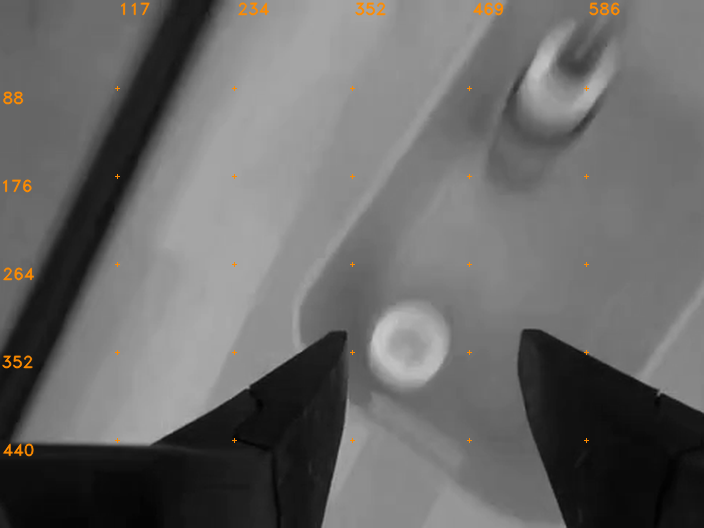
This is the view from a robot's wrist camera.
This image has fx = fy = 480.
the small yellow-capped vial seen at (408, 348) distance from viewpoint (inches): 6.3
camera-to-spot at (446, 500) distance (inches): 9.9
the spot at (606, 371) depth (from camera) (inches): 3.1
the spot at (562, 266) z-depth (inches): 9.7
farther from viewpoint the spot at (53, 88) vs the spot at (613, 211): spot at (53, 88)
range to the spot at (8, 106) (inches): 11.9
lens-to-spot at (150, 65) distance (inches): 11.0
